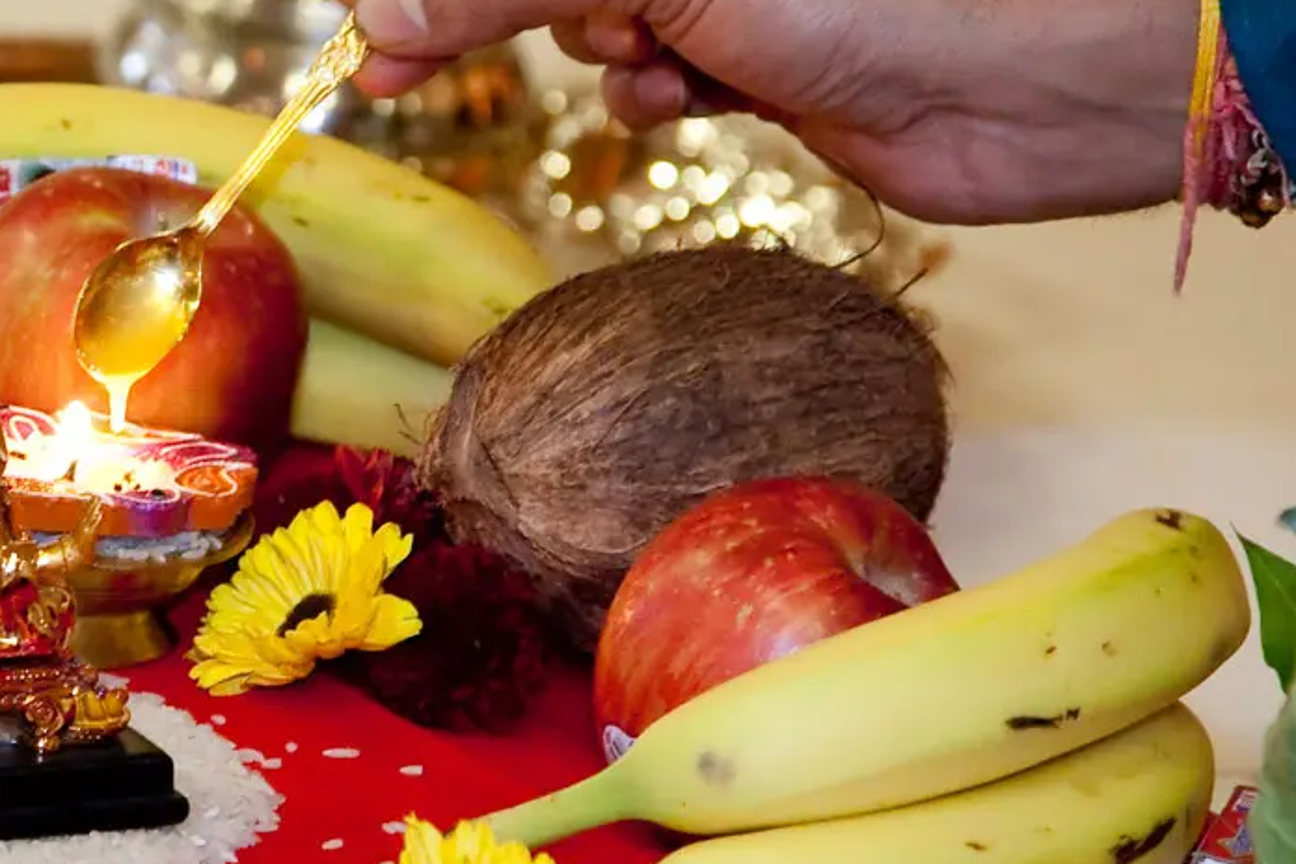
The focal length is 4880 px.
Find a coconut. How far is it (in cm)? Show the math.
Pixel: (676, 412)
Opposite edges: (425, 479), (933, 345)
Size in the image = sqrt((933 - 425)^2 + (479 - 345)^2) = 525 px
Physical size ≈ 10.3 cm
Distance from the camera = focal length * physical size / size in the image = 4880 * 10.3 / 525 = 95.7 cm
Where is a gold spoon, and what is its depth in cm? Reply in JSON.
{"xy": [172, 265], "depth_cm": 99.2}
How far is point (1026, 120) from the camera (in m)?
1.00
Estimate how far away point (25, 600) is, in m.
0.86
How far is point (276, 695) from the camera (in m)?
0.93
